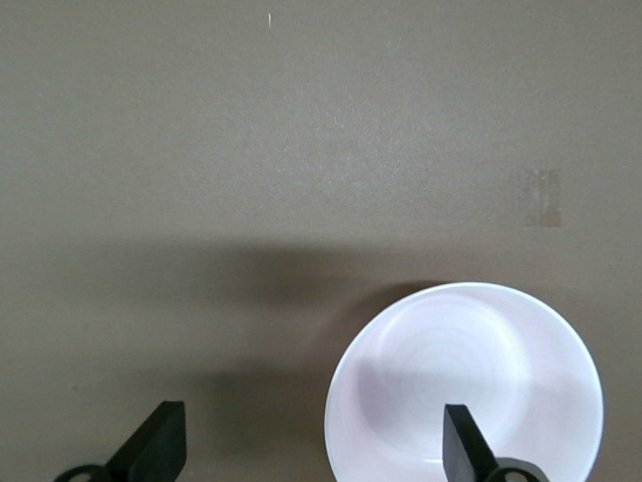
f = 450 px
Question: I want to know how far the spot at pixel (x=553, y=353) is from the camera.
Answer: 20.2 cm

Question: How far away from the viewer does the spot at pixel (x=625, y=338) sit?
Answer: 22.7 cm

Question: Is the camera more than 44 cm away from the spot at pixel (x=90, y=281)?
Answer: No

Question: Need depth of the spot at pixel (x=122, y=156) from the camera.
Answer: 22.1 cm

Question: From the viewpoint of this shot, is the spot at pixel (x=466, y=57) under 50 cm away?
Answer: Yes

